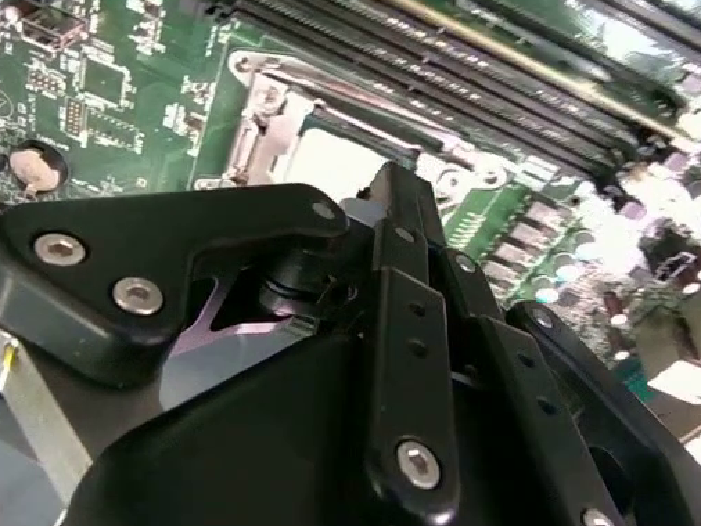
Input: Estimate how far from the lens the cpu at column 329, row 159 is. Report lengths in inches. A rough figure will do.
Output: roughly 8 in
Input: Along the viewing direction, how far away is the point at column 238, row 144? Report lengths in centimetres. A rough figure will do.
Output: roughly 20 cm
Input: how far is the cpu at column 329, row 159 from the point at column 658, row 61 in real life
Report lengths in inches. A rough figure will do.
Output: roughly 4 in
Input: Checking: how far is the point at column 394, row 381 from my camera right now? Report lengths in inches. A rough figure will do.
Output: roughly 3 in
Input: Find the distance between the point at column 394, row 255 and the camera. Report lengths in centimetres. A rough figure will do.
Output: roughly 11 cm
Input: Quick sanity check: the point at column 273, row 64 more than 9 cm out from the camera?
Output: yes
